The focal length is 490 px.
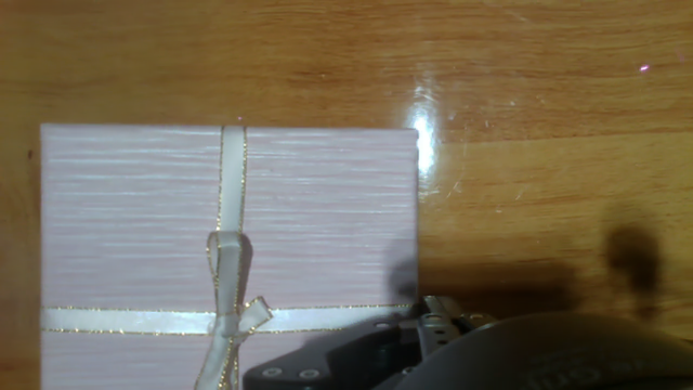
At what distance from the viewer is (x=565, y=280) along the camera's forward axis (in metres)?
0.265

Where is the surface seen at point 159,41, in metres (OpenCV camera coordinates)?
(-0.118, -0.094, 0.299)

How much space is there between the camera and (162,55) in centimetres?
29.8

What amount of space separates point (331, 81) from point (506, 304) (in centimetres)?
15.9

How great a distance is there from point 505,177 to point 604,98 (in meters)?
0.067

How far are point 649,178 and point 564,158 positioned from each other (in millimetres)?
44

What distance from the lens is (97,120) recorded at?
30.4 centimetres

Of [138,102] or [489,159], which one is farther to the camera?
[138,102]

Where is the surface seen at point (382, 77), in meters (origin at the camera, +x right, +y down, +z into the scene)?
(0.017, -0.068, 0.280)

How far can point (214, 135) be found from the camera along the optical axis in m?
0.196

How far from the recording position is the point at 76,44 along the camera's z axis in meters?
0.306

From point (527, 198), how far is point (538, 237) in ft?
0.072

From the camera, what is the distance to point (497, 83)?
27.1 cm

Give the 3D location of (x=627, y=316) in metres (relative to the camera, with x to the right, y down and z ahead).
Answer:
(0.145, 0.064, 0.261)

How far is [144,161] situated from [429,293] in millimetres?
164

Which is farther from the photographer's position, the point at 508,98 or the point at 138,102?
the point at 138,102

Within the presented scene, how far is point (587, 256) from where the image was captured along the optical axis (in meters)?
0.264

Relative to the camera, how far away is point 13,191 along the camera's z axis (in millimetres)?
310

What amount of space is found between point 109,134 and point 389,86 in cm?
14.9

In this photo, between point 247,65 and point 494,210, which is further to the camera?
point 247,65

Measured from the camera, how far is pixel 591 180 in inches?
10.41
